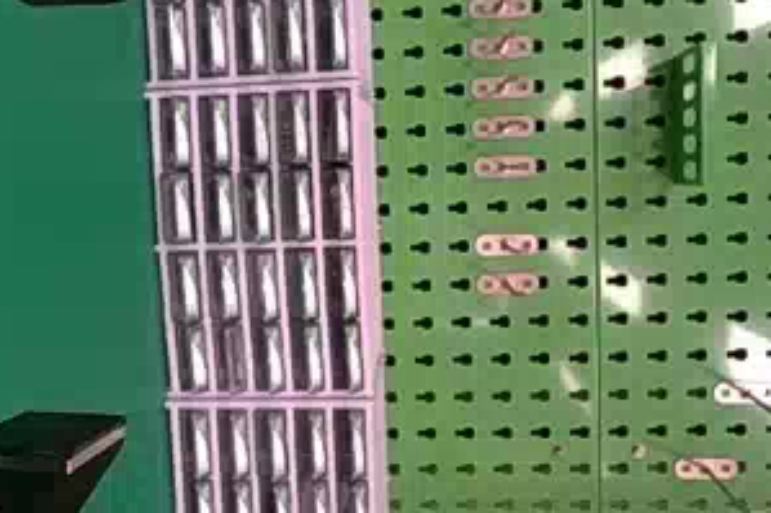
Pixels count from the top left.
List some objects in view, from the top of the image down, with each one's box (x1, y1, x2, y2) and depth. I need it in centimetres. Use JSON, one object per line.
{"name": "shiny metal part", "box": [155, 5, 188, 80], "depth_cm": 56.7}
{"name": "shiny metal part", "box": [204, 95, 232, 168], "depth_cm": 57.1}
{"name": "shiny metal part", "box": [160, 98, 193, 170], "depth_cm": 57.2}
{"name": "shiny metal part", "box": [327, 168, 356, 240], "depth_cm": 57.0}
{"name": "shiny metal part", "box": [206, 173, 235, 242], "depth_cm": 57.7}
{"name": "shiny metal part", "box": [165, 173, 196, 242], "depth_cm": 57.5}
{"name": "shiny metal part", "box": [170, 253, 201, 325], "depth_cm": 58.4}
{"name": "shiny metal part", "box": [211, 253, 242, 322], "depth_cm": 58.3}
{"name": "shiny metal part", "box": [346, 322, 364, 392], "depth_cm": 57.5}
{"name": "shiny metal part", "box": [304, 325, 325, 392], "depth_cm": 58.1}
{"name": "shiny metal part", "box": [263, 325, 286, 392], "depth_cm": 58.4}

